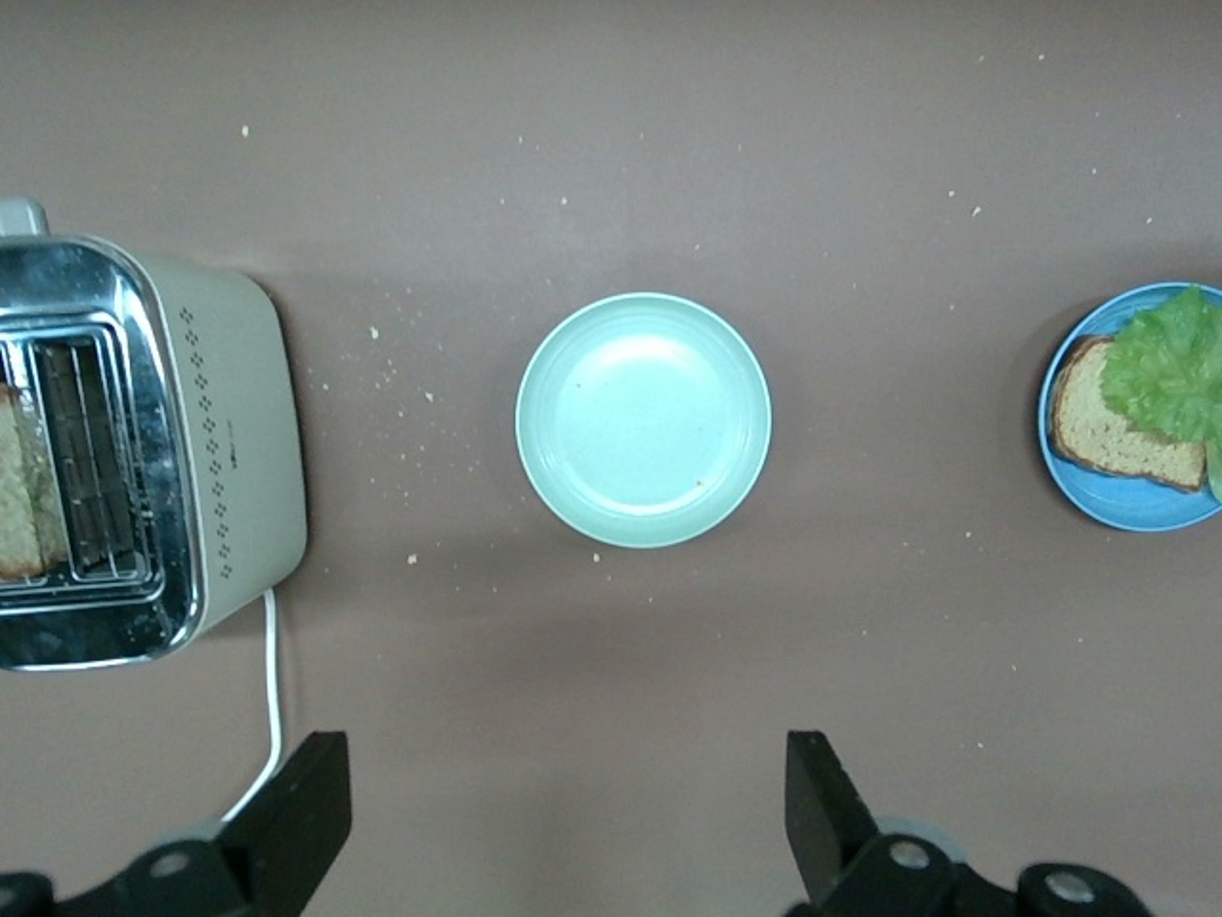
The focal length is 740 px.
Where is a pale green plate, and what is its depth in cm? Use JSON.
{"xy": [644, 423], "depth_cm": 59.4}
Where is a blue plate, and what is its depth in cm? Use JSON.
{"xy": [1127, 501], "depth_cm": 60.4}
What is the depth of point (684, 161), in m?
0.571
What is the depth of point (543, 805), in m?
0.646
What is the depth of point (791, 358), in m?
0.595
